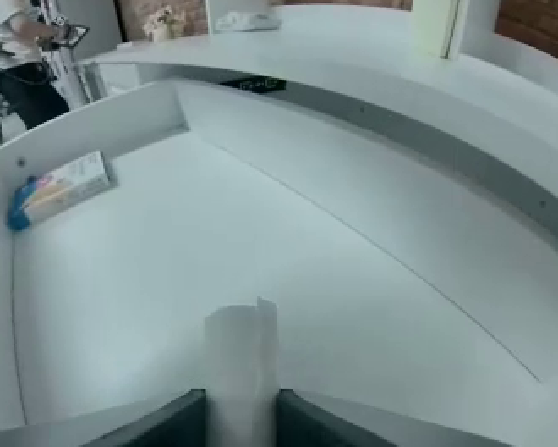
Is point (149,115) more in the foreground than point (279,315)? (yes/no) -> no
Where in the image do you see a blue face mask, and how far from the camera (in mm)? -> not in the image
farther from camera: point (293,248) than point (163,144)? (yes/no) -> no
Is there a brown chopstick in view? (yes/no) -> no
